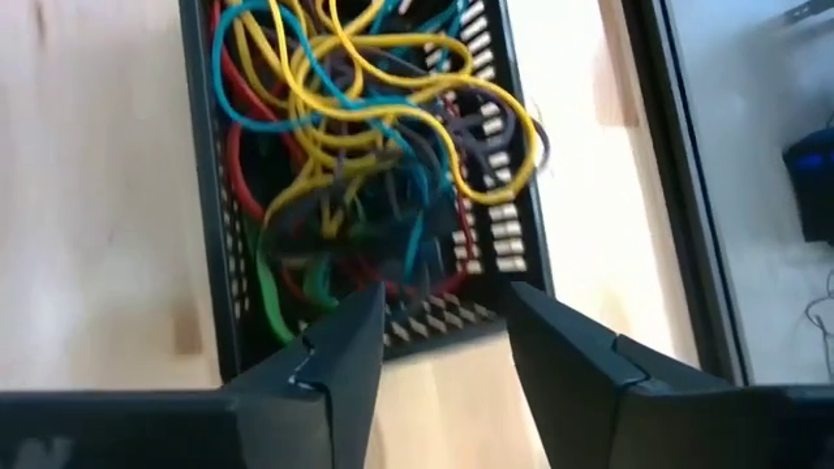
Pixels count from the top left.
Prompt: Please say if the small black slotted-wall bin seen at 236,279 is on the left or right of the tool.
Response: Left

